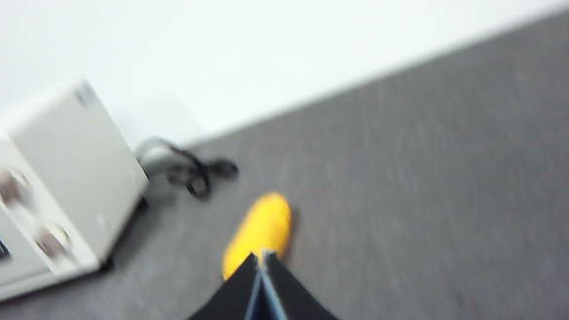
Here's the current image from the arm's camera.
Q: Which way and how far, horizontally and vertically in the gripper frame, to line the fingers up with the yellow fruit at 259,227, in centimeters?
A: You'd move 0.5 cm to the left and 12.9 cm down.
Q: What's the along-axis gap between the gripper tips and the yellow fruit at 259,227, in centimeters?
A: 26.8 cm along the approach axis.
